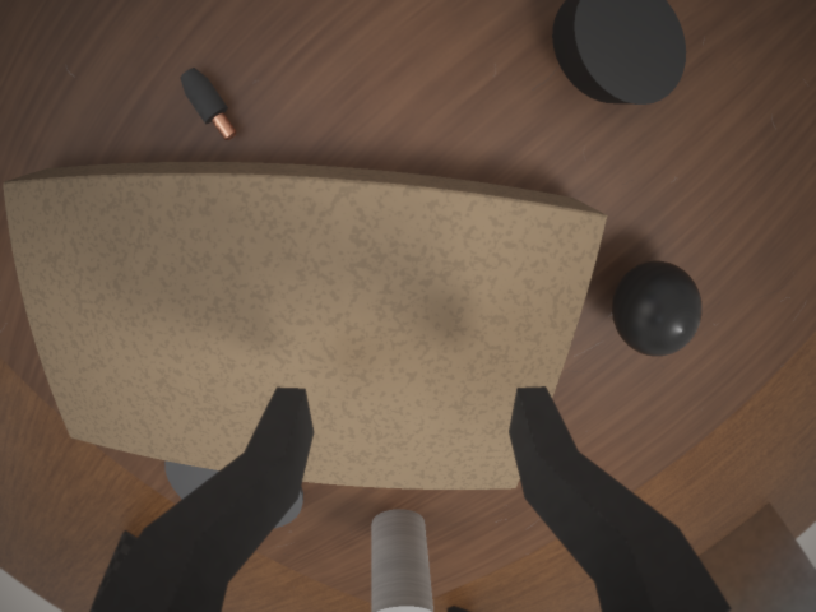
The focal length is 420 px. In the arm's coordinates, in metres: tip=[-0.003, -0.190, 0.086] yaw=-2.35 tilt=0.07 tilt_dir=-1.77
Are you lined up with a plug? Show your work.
Plug: at (207, 101)
Where the gripper would land: (405, 352)
Offset right in the image ≈ -0.071 m
Offset up in the image ≈ 0.094 m
Image right, in the arm's axes = (cos(yaw), sin(yaw)) = (cos(-2.35), sin(-2.35)) = (-0.703, -0.711)
Image up, in the arm's axes = (-sin(yaw), cos(yaw)) = (0.711, -0.703)
Move = offset right × image right + offset up × image up = -0.071 × (-0.703, -0.711) + 0.094 × (0.711, -0.703) = (0.117, -0.016) m
Target = tip + move = (-0.003, -0.190) + (0.117, -0.016) = (0.114, -0.206) m
Length of the move = √(0.117² + (-0.016)²) = 0.118 m
Lined up (within 0.02 m)? 0.118 ≥ 0.02, so no
